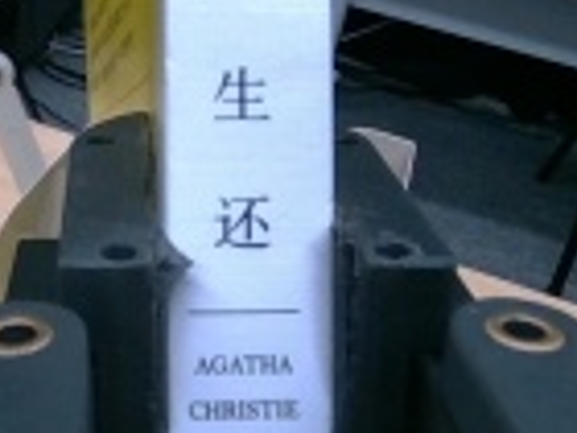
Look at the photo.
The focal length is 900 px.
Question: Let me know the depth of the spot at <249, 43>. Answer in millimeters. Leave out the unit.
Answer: 80

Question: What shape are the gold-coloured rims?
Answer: Round, like rings

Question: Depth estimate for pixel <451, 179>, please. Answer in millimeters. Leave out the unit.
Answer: 1952

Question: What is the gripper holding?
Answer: A book with a white spine

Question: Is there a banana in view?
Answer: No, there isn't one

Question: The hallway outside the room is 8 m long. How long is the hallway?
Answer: 8 m

